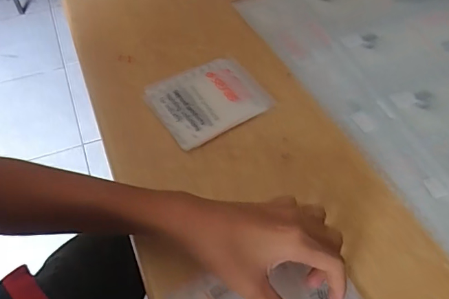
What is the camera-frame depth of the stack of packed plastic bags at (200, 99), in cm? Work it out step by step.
Edge pixels: (162, 123), (250, 75)
Actual span parallel to the image plane ≈ 12.0 cm
Span in the image = √((250 - 162)² + (123 - 75)²) = 100 px
Focal length ≈ 400 px
Depth = focal length × actual span / span in the image = 400 × 12.0 / 100 = 48.0 cm
